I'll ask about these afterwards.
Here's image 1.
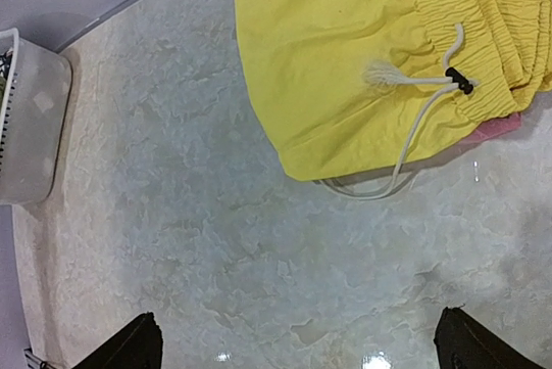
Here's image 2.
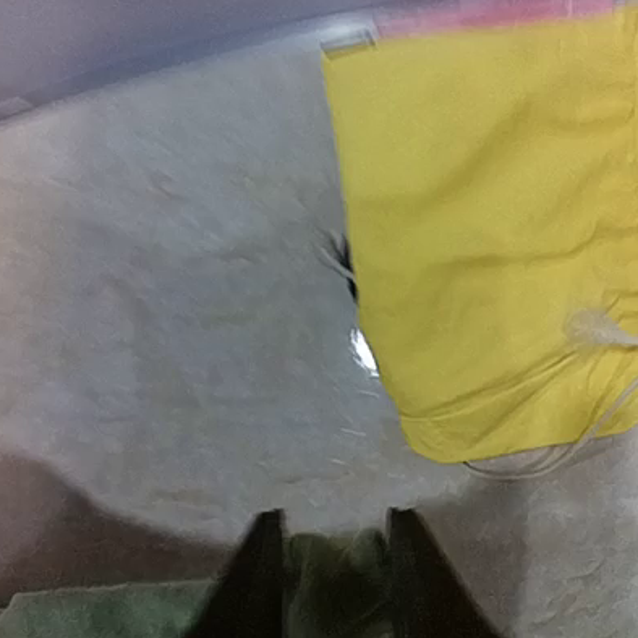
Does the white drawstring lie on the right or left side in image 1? right
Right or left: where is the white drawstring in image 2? right
